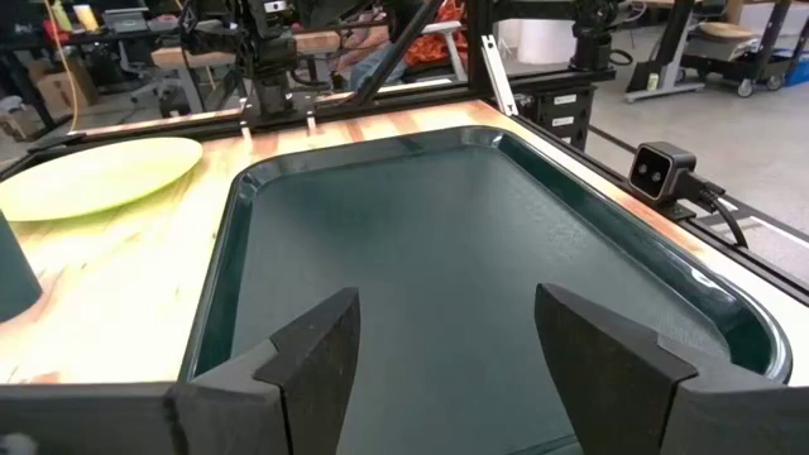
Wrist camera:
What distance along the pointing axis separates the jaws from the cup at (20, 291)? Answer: around 200 mm
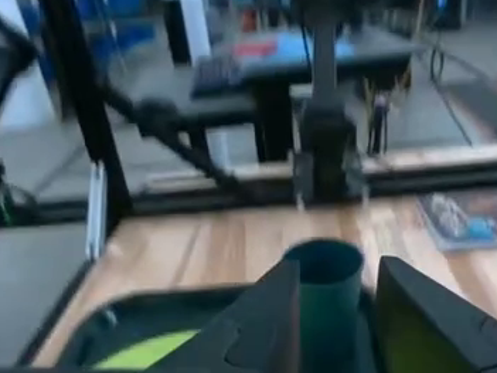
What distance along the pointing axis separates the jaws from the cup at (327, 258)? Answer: around 336 mm
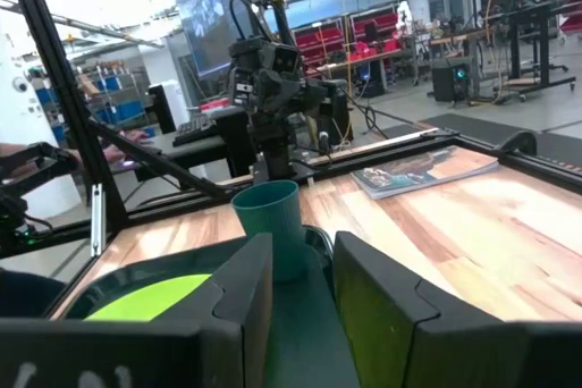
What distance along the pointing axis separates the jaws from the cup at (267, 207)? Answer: around 280 mm
